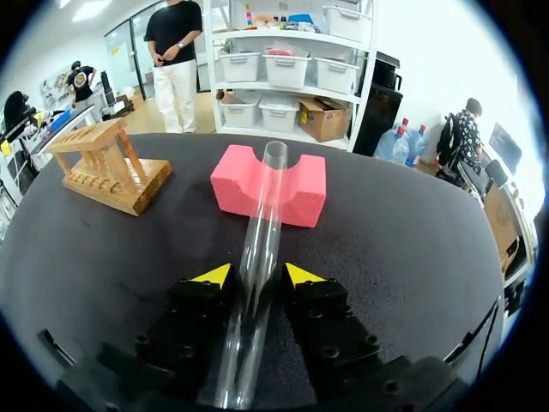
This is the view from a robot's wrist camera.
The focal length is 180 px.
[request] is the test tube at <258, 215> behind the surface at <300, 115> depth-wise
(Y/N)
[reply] N
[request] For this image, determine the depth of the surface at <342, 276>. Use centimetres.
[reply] 11.2
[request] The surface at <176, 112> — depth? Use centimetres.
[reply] 134.7
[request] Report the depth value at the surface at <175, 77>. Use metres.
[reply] 1.098
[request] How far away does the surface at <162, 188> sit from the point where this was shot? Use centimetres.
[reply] 16.7
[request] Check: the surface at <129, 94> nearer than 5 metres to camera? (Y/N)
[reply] Y
